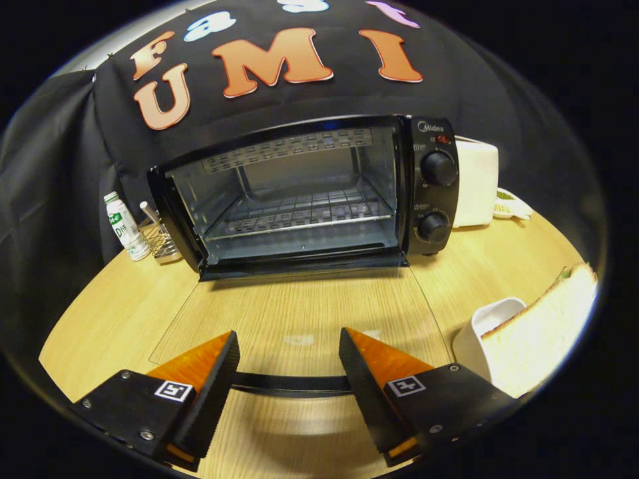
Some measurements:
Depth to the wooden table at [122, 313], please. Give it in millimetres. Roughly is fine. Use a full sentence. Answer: The range from the camera to the wooden table at [122, 313] is 221 millimetres.
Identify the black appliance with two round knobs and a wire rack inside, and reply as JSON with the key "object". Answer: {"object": "toaster oven"}
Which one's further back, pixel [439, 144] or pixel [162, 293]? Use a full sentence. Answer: Of pixel [439, 144] and pixel [162, 293], the camera is farther from pixel [162, 293].
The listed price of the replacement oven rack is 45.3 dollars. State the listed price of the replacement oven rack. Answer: 45.3 dollars
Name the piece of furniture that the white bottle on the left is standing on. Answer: The wooden table
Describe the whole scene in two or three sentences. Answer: A black toaster oven with its door open sits on a light wooden table, with a white bottle to its left and a white object partly hidden behind its right side. Two gripper fingers with orange parts and square black-and-white markers reach in from the bottom, and a sandwich in a white holder is at the right. Colourful letters are attached to the dark cloth in the background.
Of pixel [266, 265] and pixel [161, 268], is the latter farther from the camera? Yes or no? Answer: Yes.
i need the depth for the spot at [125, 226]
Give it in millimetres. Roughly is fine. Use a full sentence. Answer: By my estimate, the spot at [125, 226] is 313 millimetres from the camera.
